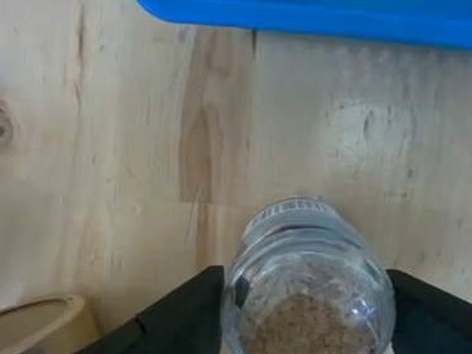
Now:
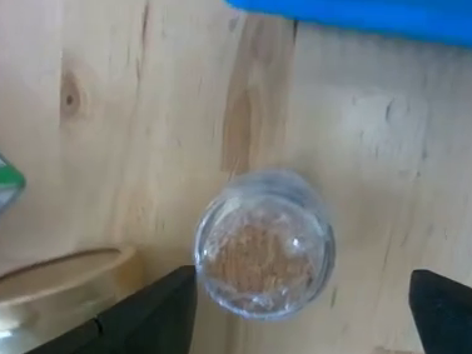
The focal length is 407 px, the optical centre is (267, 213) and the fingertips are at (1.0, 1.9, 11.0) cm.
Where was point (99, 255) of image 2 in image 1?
[46, 307]
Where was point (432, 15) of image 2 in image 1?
[412, 18]
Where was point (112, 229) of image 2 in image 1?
[61, 275]
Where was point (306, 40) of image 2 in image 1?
[267, 50]
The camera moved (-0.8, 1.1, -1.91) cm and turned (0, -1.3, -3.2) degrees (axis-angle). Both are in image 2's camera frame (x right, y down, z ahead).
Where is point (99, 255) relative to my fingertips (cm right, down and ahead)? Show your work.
Match in image 1: (46, 307)
Lens distortion: small
Without the rotation = (46, 307) rotated by (0, 1.3, 3.2) degrees = (53, 294)
Disparity in x = 53 - 99 = -46 px
Pixels from centre = 53 - 267 = -214 px
Depth = (focal length · move right - pixels from centre · move ahead) / disparity = (407 · (-0.8) - (-214) · (-1.91)) / (-46) = (-325.6 - 408.74) / (-46) = -734.34 / (-46) = 16.0 cm
Right of the camera = (x - centre x) · depth / focal length = (99 - 267) · 16.0 / 407 = -6.6 cm
Down from the camera = (y - centre y) · depth / focal length = (255 - 213) · 16.0 / 407 = 1.7 cm
Offset = (right, down, depth) - fingertips = (-6.6, 1.7, 16.0) - (1.0, 1.9, 11.0) = (-7.6, -0.2, 5.0) cm
Between the fingers? no
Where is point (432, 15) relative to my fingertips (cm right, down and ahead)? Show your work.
Match in image 1: (412, 18)
Lens distortion: small
Without the rotation = (412, 18) rotated by (0, 1.3, 3.2) degrees = (433, 25)
Disparity in y = 25 - 15 = 10 px
Pixels from centre = 25 - 213 = -188 px
Depth = (focal length · move down - pixels from centre · move ahead) / disparity = (407 · 1.1 - (-188) · (-1.91)) / 10 = (447.7 - 359.08) / 10 = 88.62 / 10 = 8.9 cm
Right of the camera = (x - centre x) · depth / focal length = (432 - 267) · 8.9 / 407 = 3.6 cm
Down from the camera = (y - centre y) · depth / focal length = (15 - 213) · 8.9 / 407 = -4.3 cm
Offset = (right, down, depth) - fingertips = (3.6, -4.3, 8.9) - (1.0, 1.9, 11.0) = (2.6, -6.2, -2.1) cm
Between the fingers? no
